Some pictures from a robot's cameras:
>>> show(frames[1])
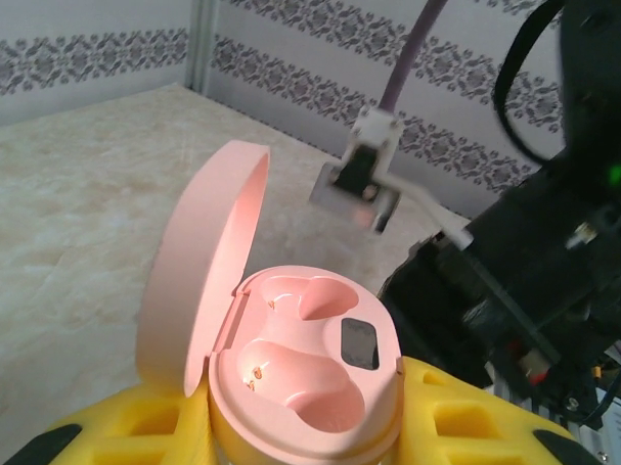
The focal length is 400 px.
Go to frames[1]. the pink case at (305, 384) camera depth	8 centimetres.
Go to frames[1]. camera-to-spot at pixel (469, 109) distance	70 centimetres.
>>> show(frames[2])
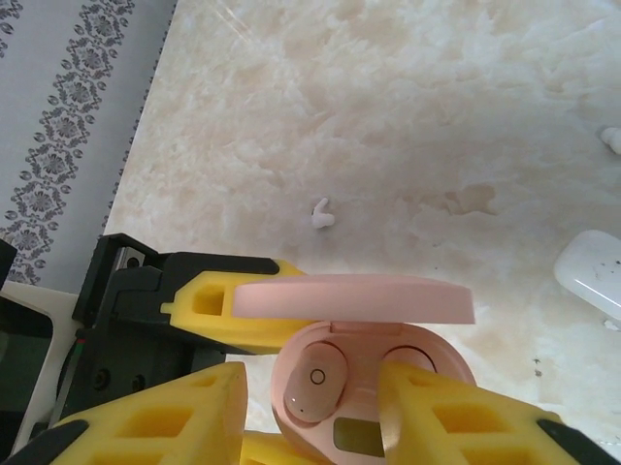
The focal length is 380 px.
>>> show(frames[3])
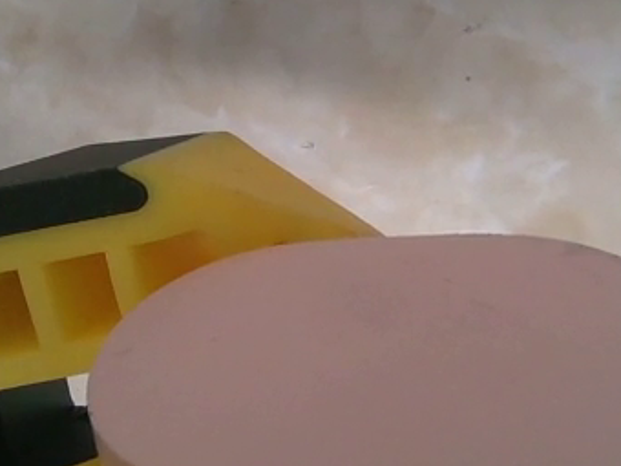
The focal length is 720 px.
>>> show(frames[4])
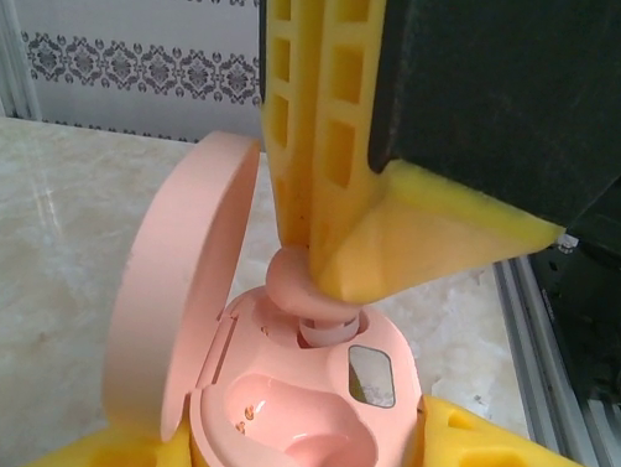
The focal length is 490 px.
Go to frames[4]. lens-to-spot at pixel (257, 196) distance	57 centimetres.
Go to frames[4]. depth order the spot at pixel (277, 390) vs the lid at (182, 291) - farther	The spot at pixel (277, 390).
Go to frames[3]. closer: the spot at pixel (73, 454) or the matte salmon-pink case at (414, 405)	The matte salmon-pink case at (414, 405).
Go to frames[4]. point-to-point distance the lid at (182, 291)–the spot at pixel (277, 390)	3 centimetres.
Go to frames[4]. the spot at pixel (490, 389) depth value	36 centimetres.
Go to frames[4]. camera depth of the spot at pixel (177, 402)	7 centimetres.
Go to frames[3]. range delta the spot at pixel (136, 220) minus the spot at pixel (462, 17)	-19 centimetres.
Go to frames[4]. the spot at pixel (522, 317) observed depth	43 centimetres.
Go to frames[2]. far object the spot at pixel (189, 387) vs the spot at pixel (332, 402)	The spot at pixel (332, 402).
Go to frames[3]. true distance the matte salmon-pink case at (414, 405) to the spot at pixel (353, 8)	26 centimetres.
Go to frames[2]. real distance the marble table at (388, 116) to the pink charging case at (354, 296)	33 centimetres.
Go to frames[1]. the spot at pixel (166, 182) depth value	55 centimetres.
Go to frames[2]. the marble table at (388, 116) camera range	38 centimetres.
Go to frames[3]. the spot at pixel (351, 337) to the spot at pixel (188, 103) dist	27 centimetres.
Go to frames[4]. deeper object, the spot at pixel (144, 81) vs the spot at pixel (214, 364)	The spot at pixel (144, 81).
